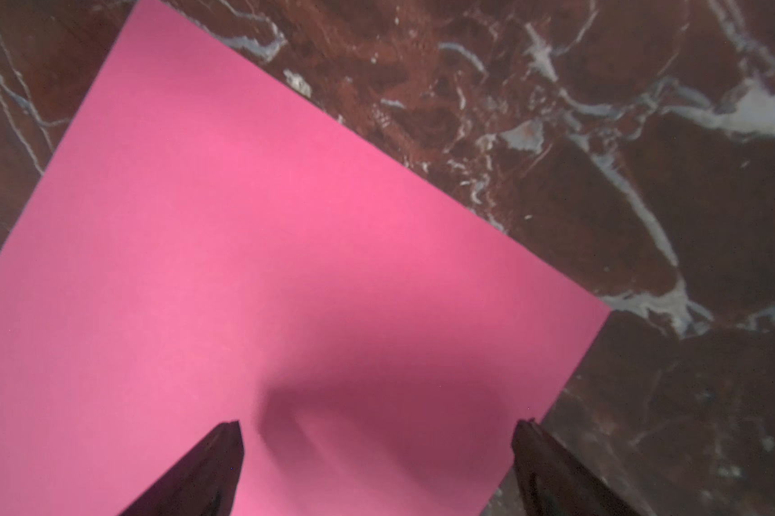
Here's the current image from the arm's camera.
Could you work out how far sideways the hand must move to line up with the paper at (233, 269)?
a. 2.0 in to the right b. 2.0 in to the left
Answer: b.
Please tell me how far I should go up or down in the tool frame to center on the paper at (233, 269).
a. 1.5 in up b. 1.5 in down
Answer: a.
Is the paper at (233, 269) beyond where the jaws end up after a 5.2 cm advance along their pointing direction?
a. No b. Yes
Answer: a.
